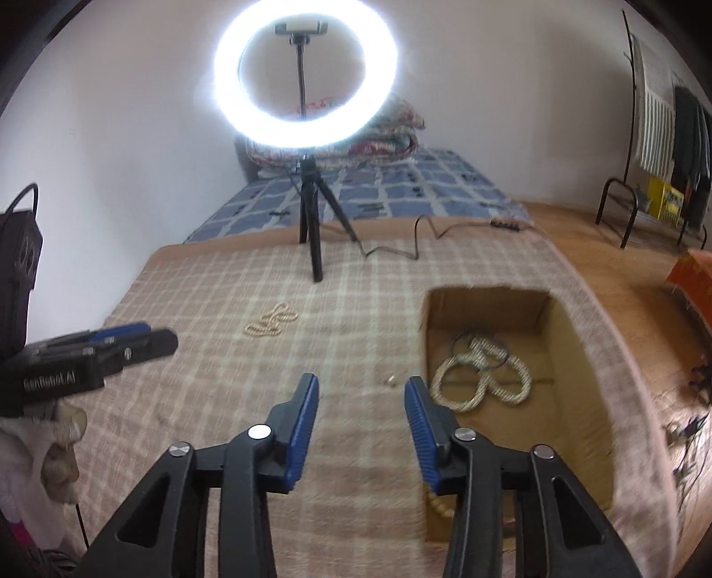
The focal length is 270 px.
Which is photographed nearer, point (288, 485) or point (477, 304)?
point (288, 485)

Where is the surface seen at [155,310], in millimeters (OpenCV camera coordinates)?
(-390, 3, 420)

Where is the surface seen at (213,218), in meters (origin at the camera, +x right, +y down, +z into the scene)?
(-0.499, -0.310, 0.807)

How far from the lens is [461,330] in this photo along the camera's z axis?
31.9 centimetres

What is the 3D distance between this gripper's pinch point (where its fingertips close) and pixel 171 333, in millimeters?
124

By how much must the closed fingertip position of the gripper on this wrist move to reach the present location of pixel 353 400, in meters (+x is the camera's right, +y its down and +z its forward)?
(-0.007, 0.059, 0.144)

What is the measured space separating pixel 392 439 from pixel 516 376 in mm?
152

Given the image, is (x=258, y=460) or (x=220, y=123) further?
(x=220, y=123)

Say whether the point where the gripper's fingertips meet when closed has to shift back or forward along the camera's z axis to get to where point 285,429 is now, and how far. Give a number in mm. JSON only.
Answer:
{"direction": "back", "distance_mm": 50}

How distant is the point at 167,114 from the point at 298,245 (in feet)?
2.109

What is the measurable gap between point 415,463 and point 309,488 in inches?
3.92

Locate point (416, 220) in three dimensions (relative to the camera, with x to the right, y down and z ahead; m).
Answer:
(0.124, -0.191, 0.563)

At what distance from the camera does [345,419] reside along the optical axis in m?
0.258

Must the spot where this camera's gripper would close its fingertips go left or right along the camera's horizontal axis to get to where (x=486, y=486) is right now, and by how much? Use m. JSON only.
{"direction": "right", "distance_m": 0.031}

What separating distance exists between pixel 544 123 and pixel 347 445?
194.0cm

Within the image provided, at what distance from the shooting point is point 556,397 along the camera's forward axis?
0.233m

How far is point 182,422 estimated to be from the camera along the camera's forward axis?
25.7 centimetres

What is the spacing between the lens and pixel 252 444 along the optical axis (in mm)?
69

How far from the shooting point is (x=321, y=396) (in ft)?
0.919

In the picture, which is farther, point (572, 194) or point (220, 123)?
point (572, 194)

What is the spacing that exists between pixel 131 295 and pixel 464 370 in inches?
26.59

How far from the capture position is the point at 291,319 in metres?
0.371

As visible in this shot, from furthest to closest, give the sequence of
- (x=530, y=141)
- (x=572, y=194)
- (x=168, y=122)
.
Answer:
(x=572, y=194) → (x=530, y=141) → (x=168, y=122)

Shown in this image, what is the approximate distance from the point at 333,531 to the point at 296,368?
18.9 centimetres

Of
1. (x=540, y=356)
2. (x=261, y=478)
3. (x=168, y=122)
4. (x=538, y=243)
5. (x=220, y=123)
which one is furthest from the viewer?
(x=220, y=123)

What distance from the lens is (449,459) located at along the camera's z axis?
0.233 ft

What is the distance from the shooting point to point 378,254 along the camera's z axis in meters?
0.476
